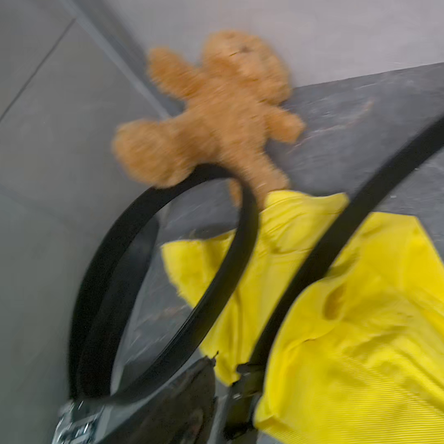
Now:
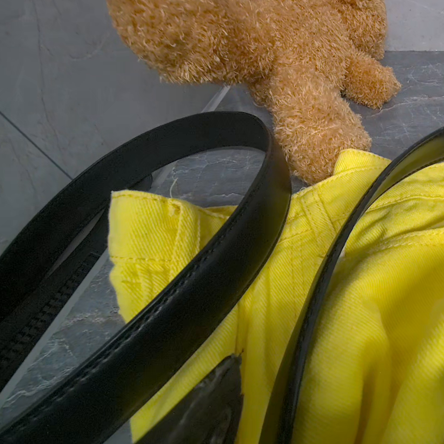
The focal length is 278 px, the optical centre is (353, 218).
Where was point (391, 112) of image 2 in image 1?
[301, 146]
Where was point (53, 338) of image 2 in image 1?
[136, 329]
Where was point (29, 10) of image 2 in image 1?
[59, 151]
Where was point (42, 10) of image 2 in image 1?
[64, 148]
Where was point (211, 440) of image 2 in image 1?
on the gripper
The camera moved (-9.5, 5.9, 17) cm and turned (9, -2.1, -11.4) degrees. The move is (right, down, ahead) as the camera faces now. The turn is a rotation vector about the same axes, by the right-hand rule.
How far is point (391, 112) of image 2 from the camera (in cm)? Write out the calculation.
In image 1: (301, 146)
Lens distortion: small, but non-square pixels can throw off triangulation
Depth ≈ 31.5 cm
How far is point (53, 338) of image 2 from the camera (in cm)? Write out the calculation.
In image 1: (136, 329)
Lens distortion: small, but non-square pixels can throw off triangulation
Depth ≈ 18.4 cm
